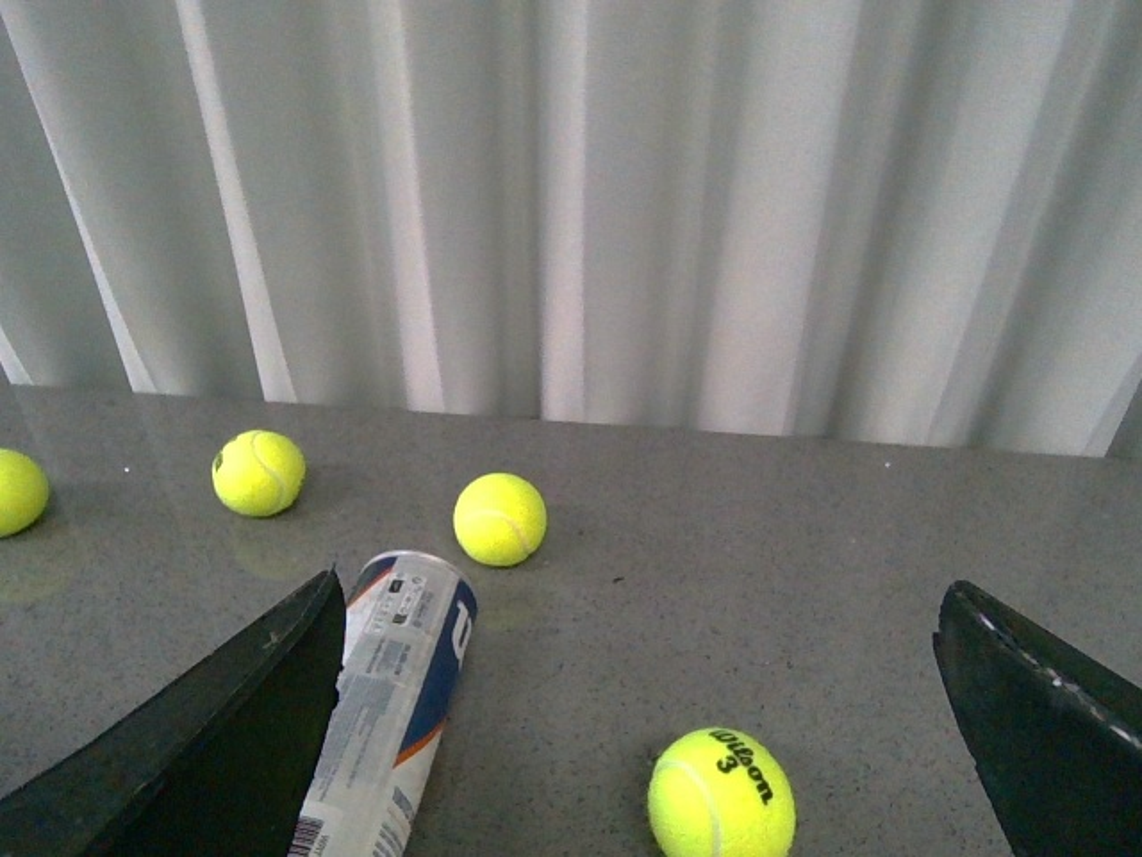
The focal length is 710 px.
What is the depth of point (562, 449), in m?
0.670
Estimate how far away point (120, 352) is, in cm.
71.6
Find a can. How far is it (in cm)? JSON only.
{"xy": [397, 697], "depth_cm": 33.6}
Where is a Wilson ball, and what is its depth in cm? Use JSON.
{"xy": [719, 793], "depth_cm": 29.8}
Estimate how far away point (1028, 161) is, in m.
0.559
